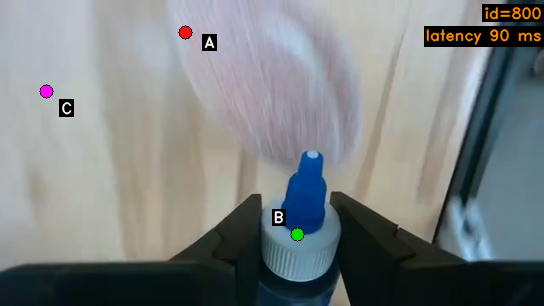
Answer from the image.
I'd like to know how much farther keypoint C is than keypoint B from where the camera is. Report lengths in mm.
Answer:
~85 mm
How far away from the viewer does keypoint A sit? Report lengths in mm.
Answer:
~167 mm
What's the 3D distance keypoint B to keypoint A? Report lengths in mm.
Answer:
~142 mm
